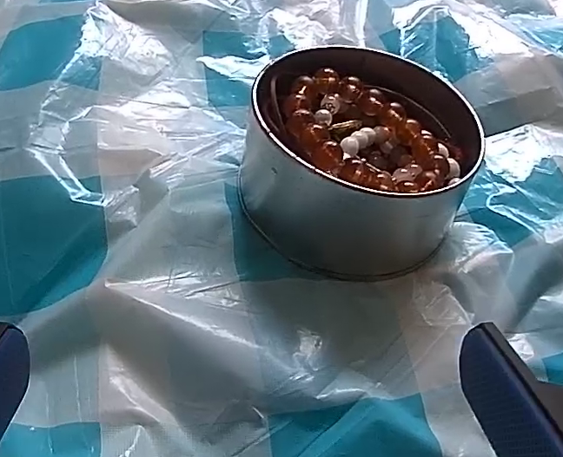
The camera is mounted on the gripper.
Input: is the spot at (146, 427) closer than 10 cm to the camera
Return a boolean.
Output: False
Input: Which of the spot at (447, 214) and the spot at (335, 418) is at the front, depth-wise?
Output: The spot at (335, 418)
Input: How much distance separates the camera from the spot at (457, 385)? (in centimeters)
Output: 18.2 cm
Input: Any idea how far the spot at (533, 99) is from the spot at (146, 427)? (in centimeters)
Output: 25.0 cm
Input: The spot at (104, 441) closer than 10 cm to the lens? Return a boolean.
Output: False
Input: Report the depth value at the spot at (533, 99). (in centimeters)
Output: 26.8 cm
